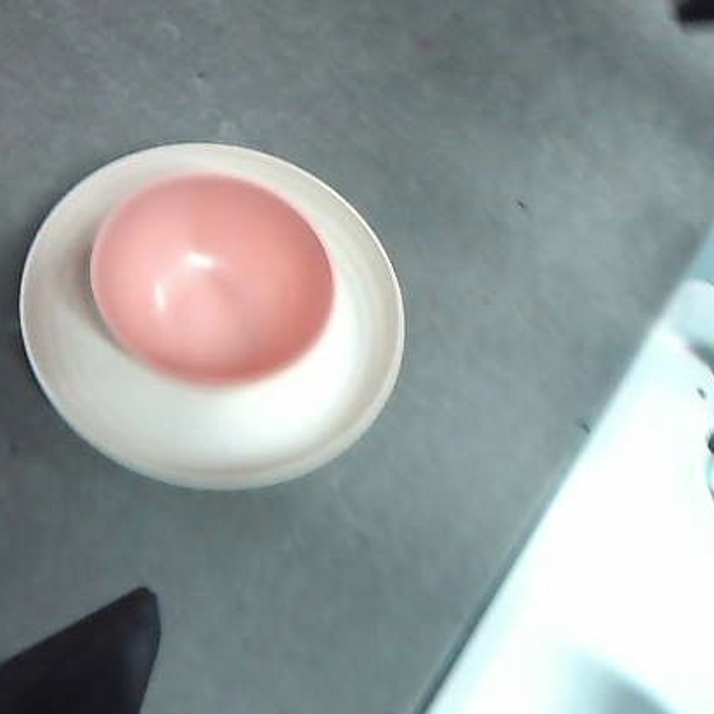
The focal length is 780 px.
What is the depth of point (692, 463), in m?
0.54
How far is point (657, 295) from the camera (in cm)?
57.0
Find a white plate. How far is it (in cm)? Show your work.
Pixel: (264, 432)
Endpoints: (21, 316), (402, 316)
Size in the image = 402 − 21 = 381 px
Real size ≈ 20.6 cm
Depth = focal length × real size / size in the image = 780 × 20.6 / 381 = 42.2 cm
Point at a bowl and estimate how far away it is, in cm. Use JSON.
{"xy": [210, 272], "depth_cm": 45.7}
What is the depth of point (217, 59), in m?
0.51
